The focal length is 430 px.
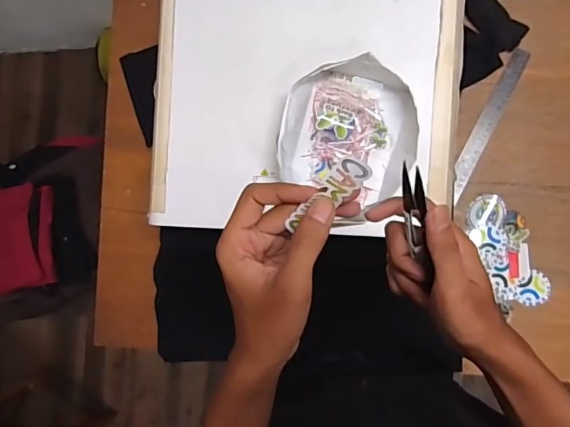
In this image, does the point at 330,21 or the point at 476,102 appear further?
the point at 476,102

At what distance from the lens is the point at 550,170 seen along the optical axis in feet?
2.353

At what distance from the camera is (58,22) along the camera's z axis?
180.6 cm

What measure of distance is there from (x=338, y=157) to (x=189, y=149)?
0.665 feet

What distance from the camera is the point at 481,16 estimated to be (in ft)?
2.374

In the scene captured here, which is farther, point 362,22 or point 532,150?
point 532,150

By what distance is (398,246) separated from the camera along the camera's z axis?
1.200ft

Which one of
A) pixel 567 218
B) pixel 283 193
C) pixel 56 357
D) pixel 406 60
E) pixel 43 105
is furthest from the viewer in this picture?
pixel 43 105

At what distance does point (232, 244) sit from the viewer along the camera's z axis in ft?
0.998

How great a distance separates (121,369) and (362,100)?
140.1 cm

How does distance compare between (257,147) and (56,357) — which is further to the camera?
(56,357)

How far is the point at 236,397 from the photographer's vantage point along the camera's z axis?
0.311 metres

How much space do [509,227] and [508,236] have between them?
15 mm

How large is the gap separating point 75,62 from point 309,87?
1555 mm

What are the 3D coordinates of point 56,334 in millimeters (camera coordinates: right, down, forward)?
(-853, 454, 1556)

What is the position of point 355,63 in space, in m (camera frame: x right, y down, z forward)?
(0.084, -0.180, 0.544)

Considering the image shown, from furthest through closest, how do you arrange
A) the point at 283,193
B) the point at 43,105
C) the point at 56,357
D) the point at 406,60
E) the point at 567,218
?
the point at 43,105
the point at 56,357
the point at 567,218
the point at 406,60
the point at 283,193

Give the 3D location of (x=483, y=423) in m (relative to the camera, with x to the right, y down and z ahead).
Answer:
(0.183, 0.195, 0.400)

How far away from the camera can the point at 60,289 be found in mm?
998

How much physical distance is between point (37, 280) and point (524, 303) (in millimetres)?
952

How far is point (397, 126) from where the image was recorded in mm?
564

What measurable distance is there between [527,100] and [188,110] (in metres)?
0.539

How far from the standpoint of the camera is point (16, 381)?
153.7 centimetres
